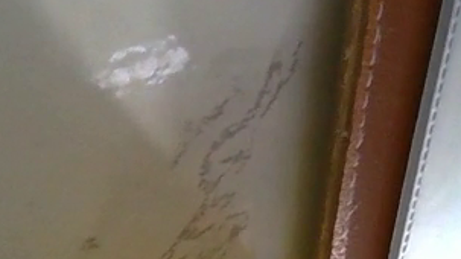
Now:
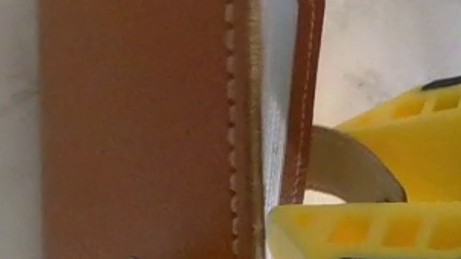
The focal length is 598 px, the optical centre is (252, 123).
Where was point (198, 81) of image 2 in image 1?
moved
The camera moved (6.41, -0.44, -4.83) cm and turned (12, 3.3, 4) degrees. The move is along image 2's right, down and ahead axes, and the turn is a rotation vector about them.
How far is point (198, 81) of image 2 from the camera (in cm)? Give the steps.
Same point in image 1: it moved, so can't triangulate
Depth by eye ≈ 8.4 cm
